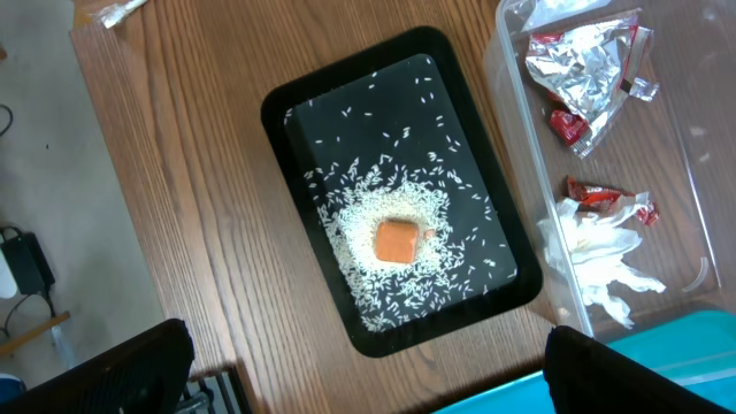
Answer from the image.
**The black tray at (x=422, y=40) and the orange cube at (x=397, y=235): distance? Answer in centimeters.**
~19 cm

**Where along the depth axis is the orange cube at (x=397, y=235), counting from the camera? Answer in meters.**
~0.36 m

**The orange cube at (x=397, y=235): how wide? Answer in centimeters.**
~4 cm

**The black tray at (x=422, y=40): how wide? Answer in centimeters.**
~20 cm

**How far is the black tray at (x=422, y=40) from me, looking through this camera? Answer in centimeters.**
~37 cm

